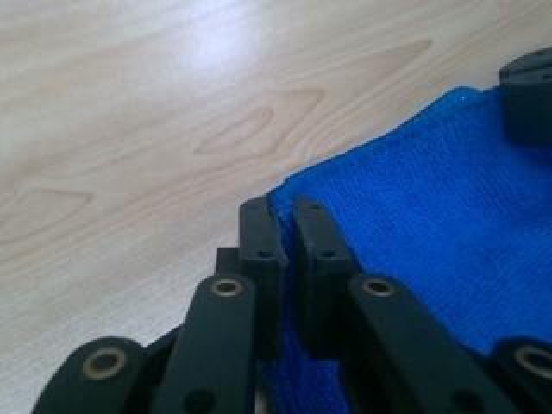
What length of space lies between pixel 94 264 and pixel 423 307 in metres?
0.09

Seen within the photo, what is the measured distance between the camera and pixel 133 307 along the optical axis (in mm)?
101

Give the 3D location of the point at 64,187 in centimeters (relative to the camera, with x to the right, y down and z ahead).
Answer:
(-6.8, -0.6, 11.5)

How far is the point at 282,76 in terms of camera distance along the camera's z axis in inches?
6.22

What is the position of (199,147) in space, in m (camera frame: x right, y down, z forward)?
(-0.028, -0.021, 0.132)

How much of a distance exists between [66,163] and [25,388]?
0.07 meters

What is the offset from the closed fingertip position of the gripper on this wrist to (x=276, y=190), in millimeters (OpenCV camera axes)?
(1, -13, 7)

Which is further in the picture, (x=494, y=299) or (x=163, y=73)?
(x=163, y=73)

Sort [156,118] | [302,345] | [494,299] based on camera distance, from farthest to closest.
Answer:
[156,118] > [494,299] > [302,345]

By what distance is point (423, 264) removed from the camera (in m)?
0.11

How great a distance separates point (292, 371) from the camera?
0.275ft

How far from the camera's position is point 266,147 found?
138 mm

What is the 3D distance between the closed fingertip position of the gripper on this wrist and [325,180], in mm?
23

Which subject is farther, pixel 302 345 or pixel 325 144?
pixel 325 144

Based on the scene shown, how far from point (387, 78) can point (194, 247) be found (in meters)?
0.12

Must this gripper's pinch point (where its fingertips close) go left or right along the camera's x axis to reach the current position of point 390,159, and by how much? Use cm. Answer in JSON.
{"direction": "right", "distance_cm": 3.8}

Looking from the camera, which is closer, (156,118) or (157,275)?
(157,275)

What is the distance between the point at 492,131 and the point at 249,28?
109 mm

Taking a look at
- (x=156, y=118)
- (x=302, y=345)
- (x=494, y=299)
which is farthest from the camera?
(x=156, y=118)

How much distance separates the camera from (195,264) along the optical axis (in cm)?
11.0

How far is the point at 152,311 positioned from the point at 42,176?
59 millimetres

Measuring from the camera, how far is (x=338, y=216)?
11.3 cm

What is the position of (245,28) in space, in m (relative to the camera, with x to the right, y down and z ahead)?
(-0.014, -0.082, 0.170)

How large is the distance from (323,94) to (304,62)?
0.02 meters

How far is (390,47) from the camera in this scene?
0.18m

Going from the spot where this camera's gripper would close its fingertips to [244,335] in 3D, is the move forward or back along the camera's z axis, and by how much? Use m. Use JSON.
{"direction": "back", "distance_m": 0.057}

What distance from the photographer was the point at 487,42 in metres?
0.20
